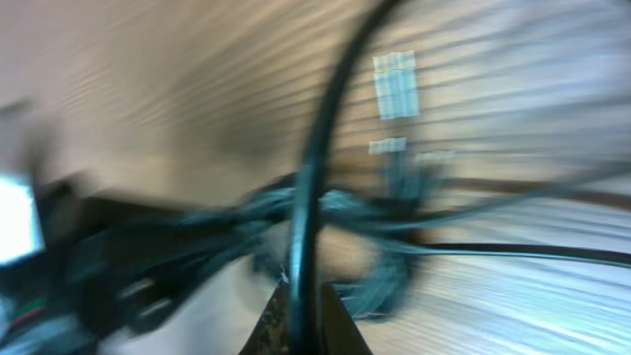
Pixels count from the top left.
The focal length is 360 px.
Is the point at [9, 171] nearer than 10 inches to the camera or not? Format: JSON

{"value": true}

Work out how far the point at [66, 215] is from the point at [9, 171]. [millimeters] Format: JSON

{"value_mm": 61}

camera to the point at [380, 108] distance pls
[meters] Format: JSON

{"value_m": 0.171}

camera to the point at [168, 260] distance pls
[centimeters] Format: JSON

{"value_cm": 17.1}

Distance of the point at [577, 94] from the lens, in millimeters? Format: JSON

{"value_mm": 119}

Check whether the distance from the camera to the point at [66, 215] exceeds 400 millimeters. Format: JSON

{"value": false}

